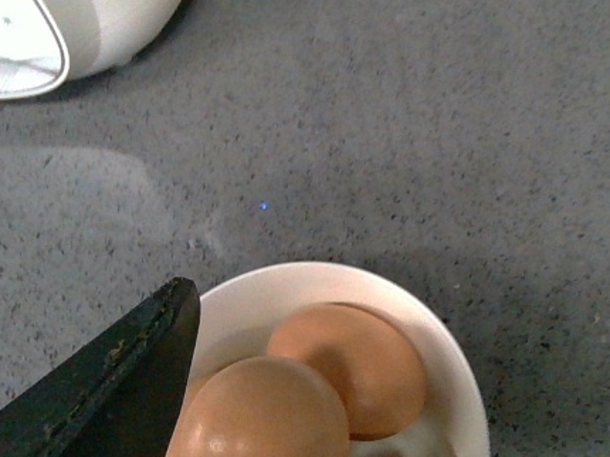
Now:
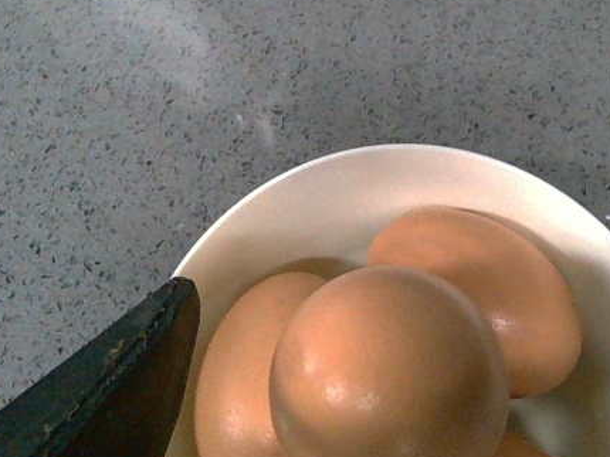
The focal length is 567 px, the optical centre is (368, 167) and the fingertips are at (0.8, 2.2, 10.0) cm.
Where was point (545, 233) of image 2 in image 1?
[395, 314]
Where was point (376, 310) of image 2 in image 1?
[245, 387]
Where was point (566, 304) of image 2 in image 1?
[409, 363]
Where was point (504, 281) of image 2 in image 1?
[359, 355]
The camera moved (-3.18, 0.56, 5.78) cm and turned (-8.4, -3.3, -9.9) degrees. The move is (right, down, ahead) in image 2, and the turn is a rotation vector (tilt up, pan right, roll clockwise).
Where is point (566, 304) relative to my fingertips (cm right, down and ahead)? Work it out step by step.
Same point in image 1: (409, 363)
Lens distortion: small
Corrected for the turn = (409, 363) rotated by (8.4, 3.3, 9.9) degrees = (413, 281)
Shift in x = 413 - 566 = -153 px
Pixels from centre = 413 - 368 = 45 px
Depth = (focal length × move right - pixels from centre × move ahead) / shift = (567 × (-3.18) - 45 × 5.78) / (-153) = (-1803.06 - 260.1) / (-153) = -2063.16 / (-153) = 13.5 cm
Right of the camera = (x - centre x) × depth / focal length = (566 - 368) × 13.5 / 567 = 4.7 cm
Down from the camera = (y - centre y) × depth / focal length = (304 - 167) × 13.5 / 567 = 3.3 cm
From the fingertips = (right, down, depth) - fingertips = (4.7, 3.3, 13.5) - (0.8, 2.2, 10.0) = (3.9, 1.1, 3.5) cm
Between the fingers? no
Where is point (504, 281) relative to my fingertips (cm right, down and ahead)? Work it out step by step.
Same point in image 1: (359, 355)
Lens distortion: small
Corrected for the turn = (359, 355) rotated by (8.4, 3.3, 9.9) degrees = (367, 265)
Shift in x = 367 - 504 = -137 px
Pixels from centre = 367 - 368 = -1 px
Depth = (focal length × move right - pixels from centre × move ahead) / shift = (567 × (-3.18) - (-1) × 5.78) / (-137) = (-1803.06 - (-5.78)) / (-137) = -1797.28 / (-137) = 13.1 cm
Right of the camera = (x - centre x) × depth / focal length = (504 - 368) × 13.1 / 567 = 3.1 cm
Down from the camera = (y - centre y) × depth / focal length = (281 - 167) × 13.1 / 567 = 2.6 cm
From the fingertips = (right, down, depth) - fingertips = (3.1, 2.6, 13.1) - (0.8, 2.2, 10.0) = (2.3, 0.4, 3.1) cm
Between the fingers? no
